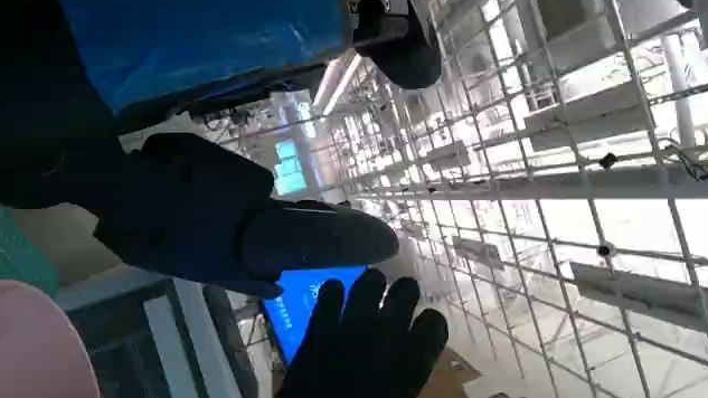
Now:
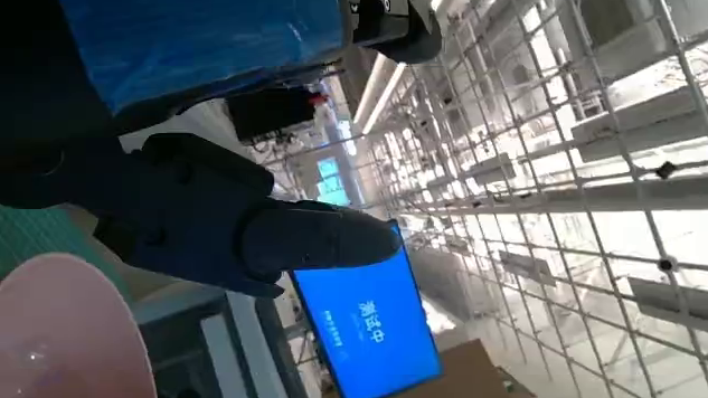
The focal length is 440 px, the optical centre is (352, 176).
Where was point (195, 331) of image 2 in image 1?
[138, 312]
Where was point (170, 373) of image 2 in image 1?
[110, 357]
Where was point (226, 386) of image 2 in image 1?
[170, 368]
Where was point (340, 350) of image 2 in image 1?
[290, 332]
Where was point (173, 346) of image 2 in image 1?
[114, 328]
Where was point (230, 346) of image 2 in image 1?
[175, 327]
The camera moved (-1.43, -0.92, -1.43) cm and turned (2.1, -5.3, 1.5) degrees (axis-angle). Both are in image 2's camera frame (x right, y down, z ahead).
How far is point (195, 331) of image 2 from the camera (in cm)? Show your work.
In image 1: (138, 312)
Lens distortion: small
With the camera's turn undone = (138, 312) rotated by (-2.1, 5.3, -1.5) degrees = (188, 329)
Parallax in x = 188 - 195 = -7 px, too small to triangulate
Depth ≈ 112.3 cm
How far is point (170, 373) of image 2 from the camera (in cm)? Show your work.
In image 1: (110, 357)
Lens distortion: small
With the camera's turn undone = (110, 357) rotated by (-2.1, 5.3, -1.5) degrees = (162, 373)
Parallax in x = 162 - 170 = -8 px, too small to triangulate
Depth ≈ 112.4 cm
